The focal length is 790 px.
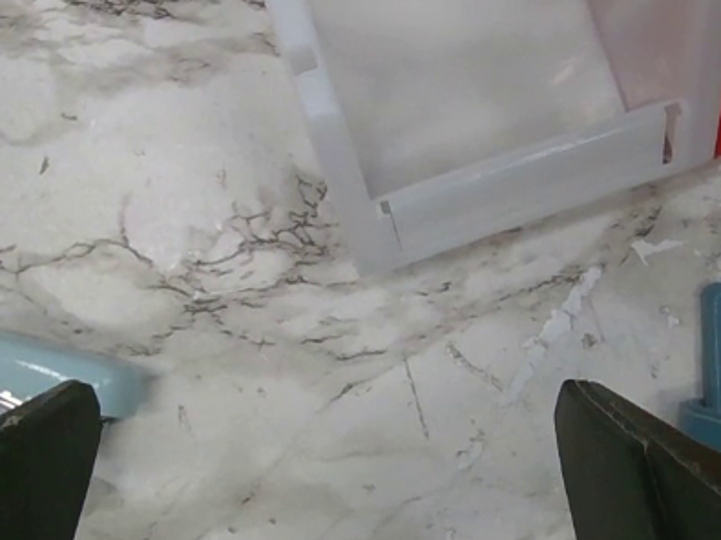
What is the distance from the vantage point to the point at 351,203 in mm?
238

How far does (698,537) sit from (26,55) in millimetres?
279

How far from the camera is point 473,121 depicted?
0.929ft

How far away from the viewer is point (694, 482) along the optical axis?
0.301 feet

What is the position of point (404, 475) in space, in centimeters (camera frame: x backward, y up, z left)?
(-27.8, -7.3, -1.6)

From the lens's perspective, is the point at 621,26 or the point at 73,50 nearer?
the point at 621,26

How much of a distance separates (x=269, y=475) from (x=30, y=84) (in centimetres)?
16.5

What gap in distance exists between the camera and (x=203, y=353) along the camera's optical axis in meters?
0.282

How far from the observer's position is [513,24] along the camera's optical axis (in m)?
0.285

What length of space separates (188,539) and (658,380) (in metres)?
0.176

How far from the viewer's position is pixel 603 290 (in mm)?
281

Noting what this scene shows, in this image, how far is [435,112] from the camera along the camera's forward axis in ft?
0.930

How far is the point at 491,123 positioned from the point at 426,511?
0.459 feet

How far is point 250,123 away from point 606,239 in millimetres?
134

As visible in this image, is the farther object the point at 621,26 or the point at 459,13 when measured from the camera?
the point at 459,13

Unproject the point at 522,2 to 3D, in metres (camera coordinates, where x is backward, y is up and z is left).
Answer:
(-0.286, 0.096, -0.058)

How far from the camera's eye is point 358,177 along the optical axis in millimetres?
233

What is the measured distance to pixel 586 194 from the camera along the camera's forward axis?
255 millimetres

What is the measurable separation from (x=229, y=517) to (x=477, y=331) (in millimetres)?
110

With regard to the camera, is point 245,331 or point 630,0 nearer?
point 630,0

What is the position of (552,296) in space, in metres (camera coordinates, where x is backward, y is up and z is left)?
(-0.281, -0.010, -0.068)
